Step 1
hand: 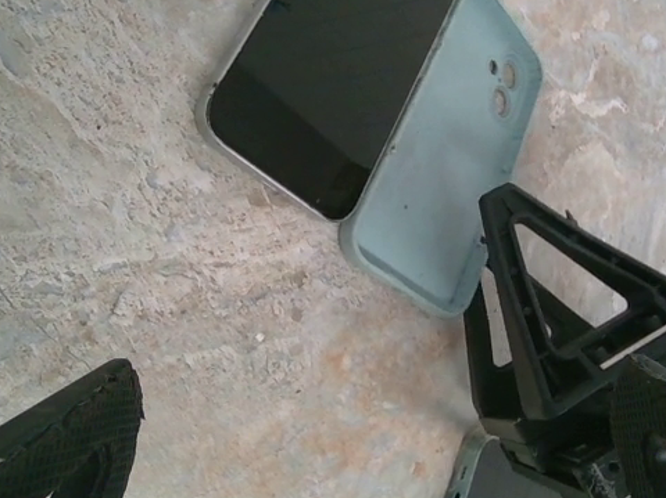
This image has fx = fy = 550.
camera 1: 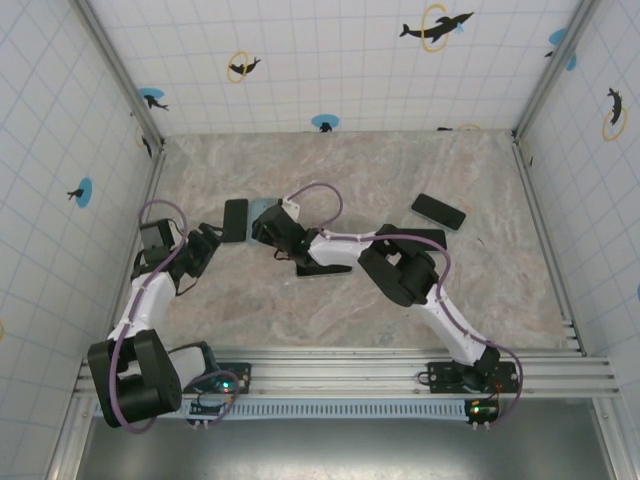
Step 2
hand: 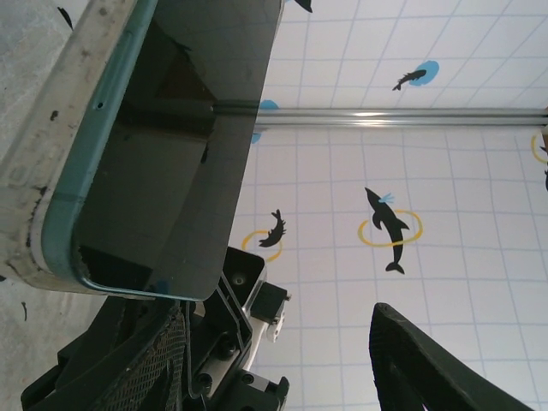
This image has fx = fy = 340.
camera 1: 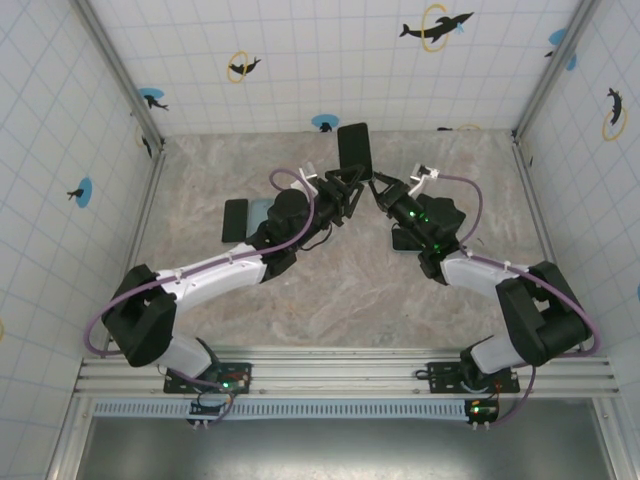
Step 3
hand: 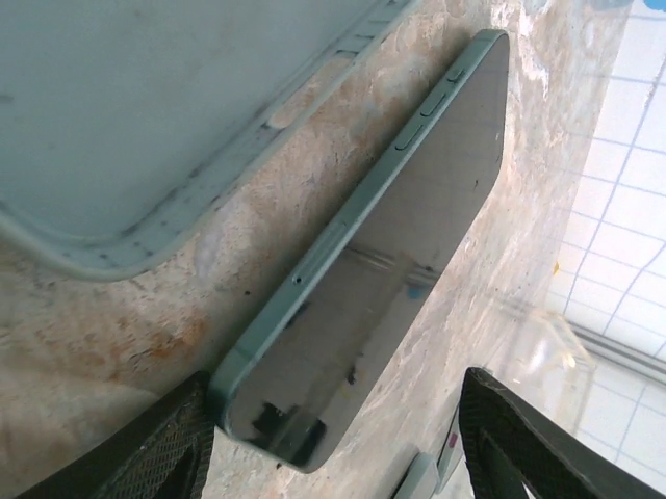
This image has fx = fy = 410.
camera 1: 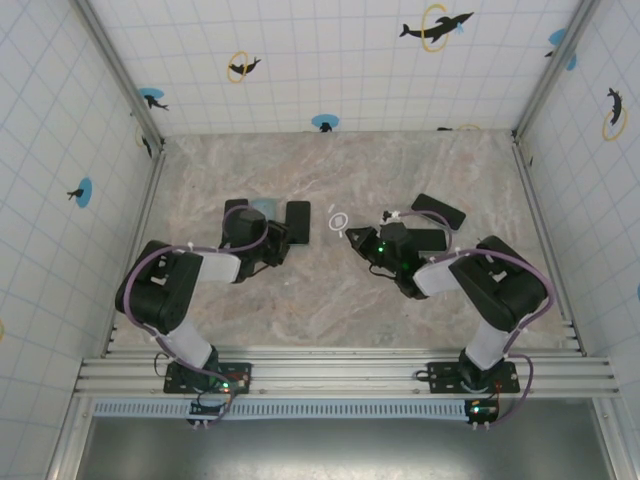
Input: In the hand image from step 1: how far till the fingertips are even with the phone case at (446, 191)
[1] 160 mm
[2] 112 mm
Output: 1
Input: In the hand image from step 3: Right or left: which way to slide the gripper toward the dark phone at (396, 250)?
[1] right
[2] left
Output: 1
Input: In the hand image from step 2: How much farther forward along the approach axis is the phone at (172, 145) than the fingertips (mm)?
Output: 16 mm
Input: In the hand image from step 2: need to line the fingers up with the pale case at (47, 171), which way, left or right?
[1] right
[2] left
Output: 2
